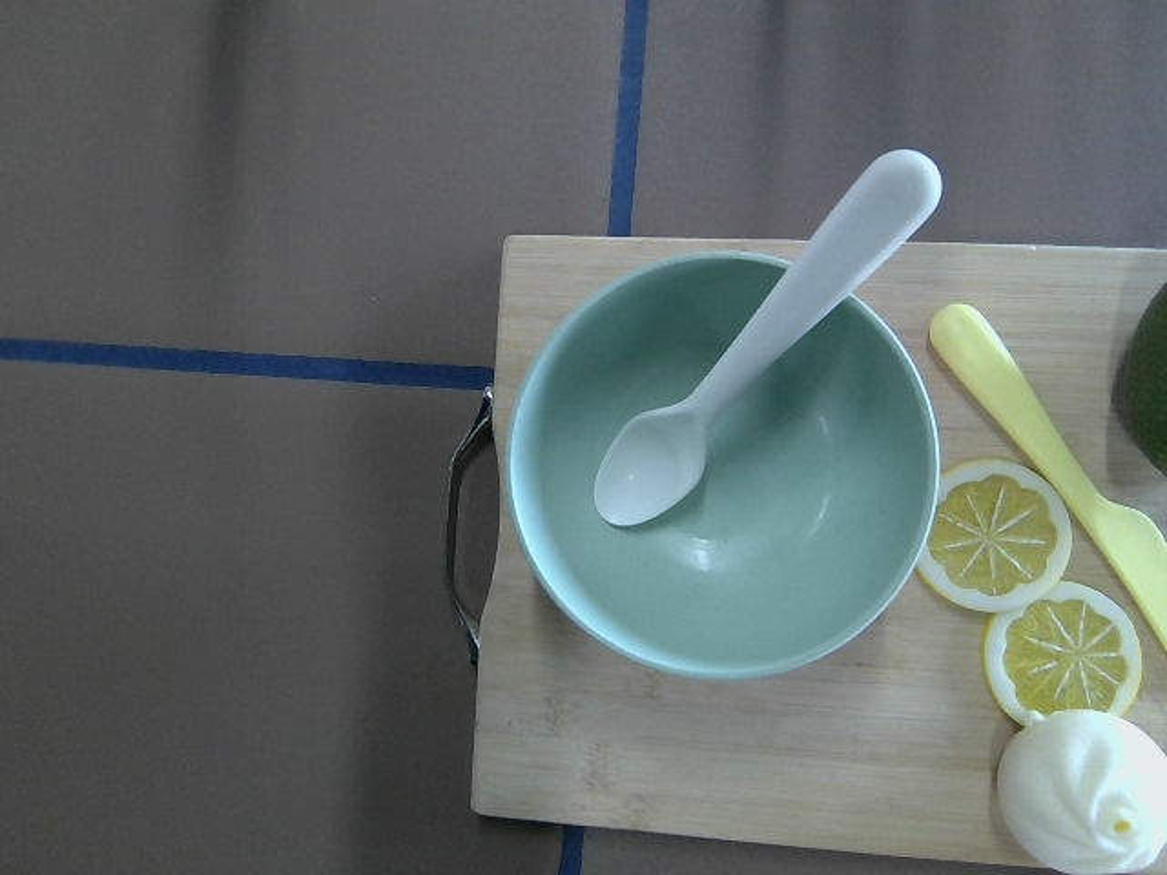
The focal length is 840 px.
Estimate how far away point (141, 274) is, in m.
0.38
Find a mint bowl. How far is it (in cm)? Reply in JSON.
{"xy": [724, 463], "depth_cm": 31.9}
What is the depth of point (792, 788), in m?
0.33
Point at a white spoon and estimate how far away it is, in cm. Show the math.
Pixel: (766, 347)
Opposite edges: (604, 520), (922, 153)
Size in the image = sqrt((922 - 604)^2 + (520 - 153)^2) = 486 px
True size ≈ 16.2 cm
Distance from the camera = focal length * true size / size in the image = 840 * 16.2 / 486 = 28.0 cm
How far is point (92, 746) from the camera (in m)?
0.38
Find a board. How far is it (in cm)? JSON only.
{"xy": [730, 766], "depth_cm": 33.6}
